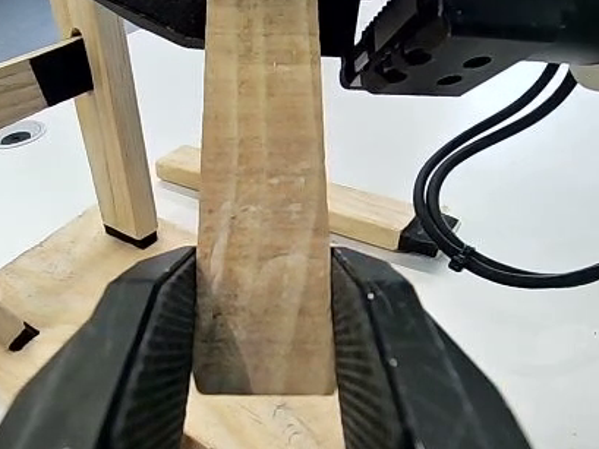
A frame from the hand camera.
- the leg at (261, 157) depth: 104 mm
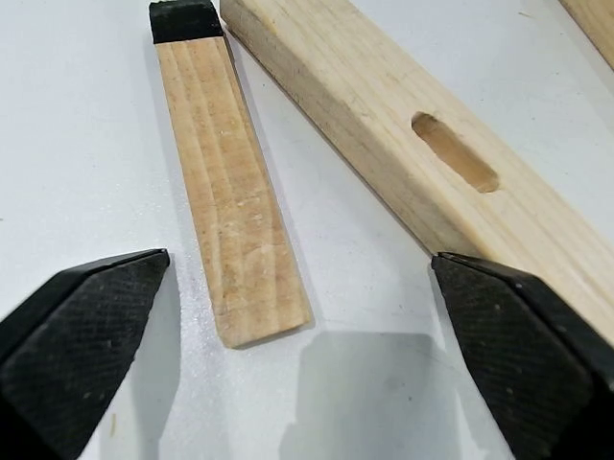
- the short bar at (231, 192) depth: 90 mm
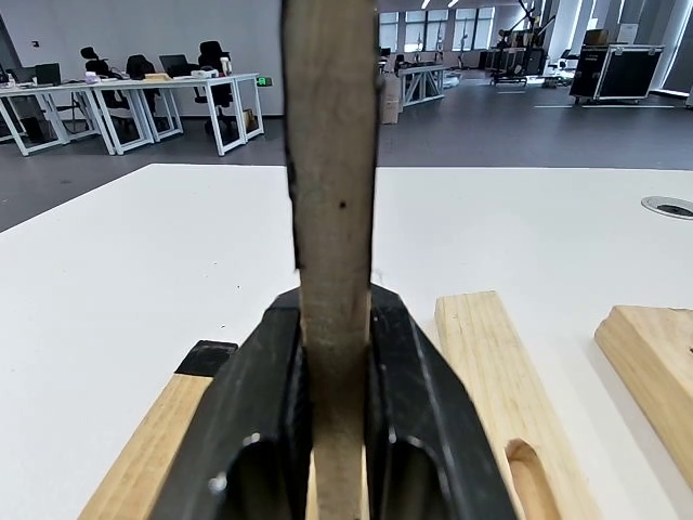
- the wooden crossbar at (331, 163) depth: 51 mm
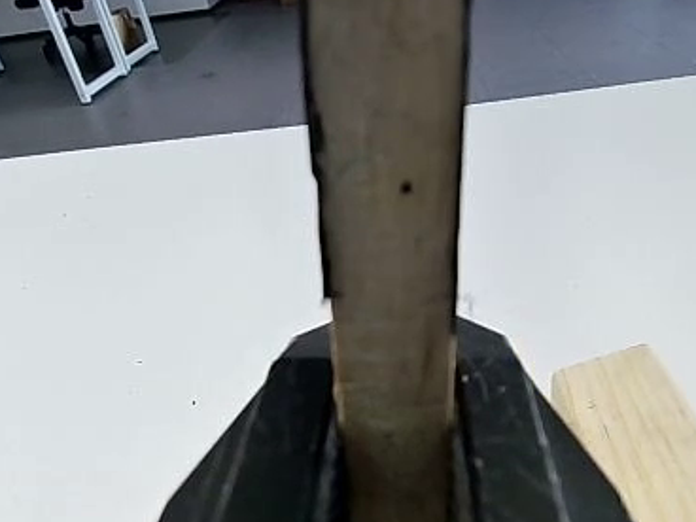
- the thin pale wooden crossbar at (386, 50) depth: 50 mm
